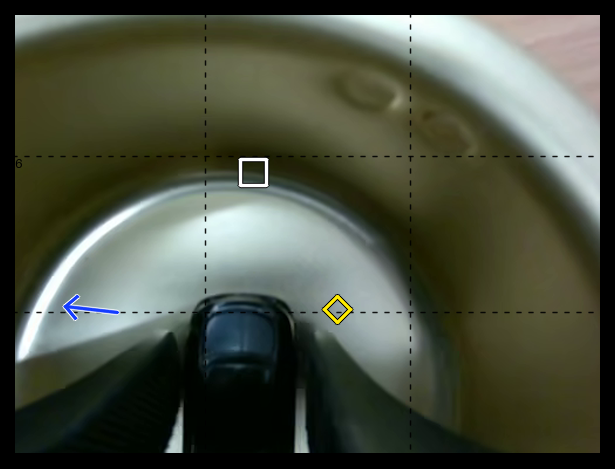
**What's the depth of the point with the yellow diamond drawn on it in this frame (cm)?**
13.0 centimetres

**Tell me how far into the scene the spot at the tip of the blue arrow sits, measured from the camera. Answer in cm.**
12.6 centimetres

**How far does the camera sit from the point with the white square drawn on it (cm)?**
12.8 centimetres

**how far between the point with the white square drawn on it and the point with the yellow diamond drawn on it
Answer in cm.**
4.6 centimetres

